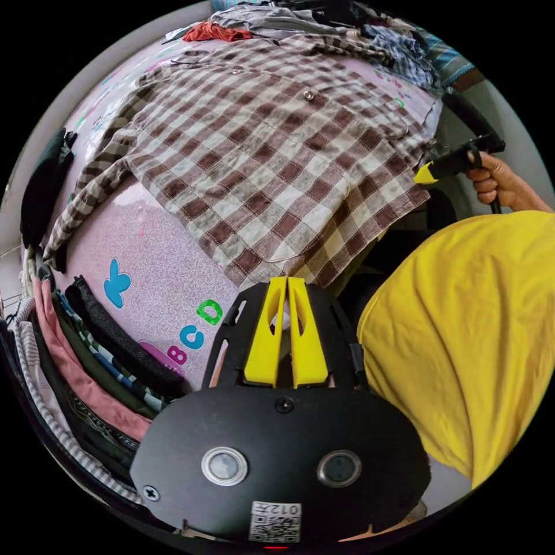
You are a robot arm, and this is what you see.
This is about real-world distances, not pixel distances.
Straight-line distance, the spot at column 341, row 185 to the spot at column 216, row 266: 23.0 cm.
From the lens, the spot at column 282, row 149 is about 21.5 cm away.
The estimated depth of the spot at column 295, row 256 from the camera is 22.5 cm.
